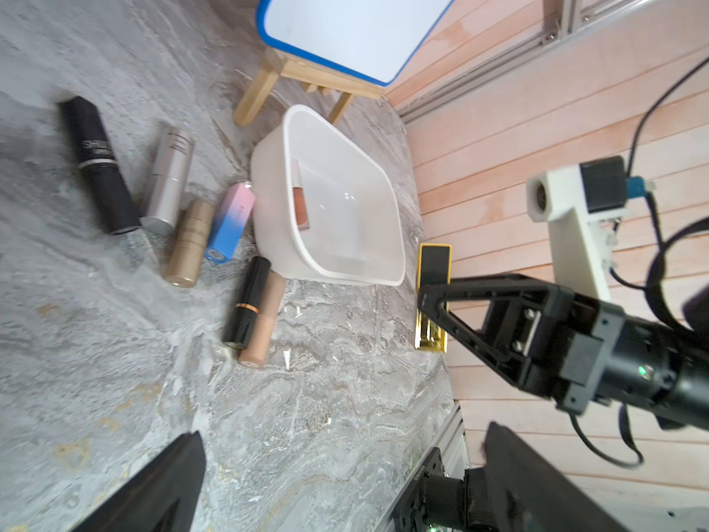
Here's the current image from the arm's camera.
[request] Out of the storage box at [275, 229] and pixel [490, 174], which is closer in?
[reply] The storage box at [275, 229].
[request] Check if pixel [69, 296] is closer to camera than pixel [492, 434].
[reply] No.
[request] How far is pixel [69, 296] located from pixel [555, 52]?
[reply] 90.8 cm.
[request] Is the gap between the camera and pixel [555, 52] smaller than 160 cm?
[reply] Yes.
